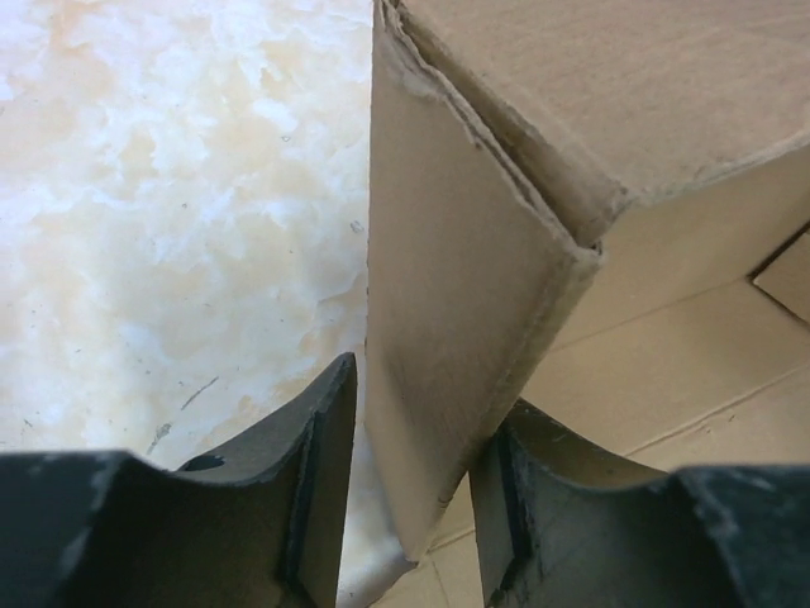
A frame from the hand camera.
How far from the tips of my gripper is the box @ (591,165) (m)? Tell me briefly.

Measured at the fingertips, my distance to the box @ (591,165) is 0.101 meters.

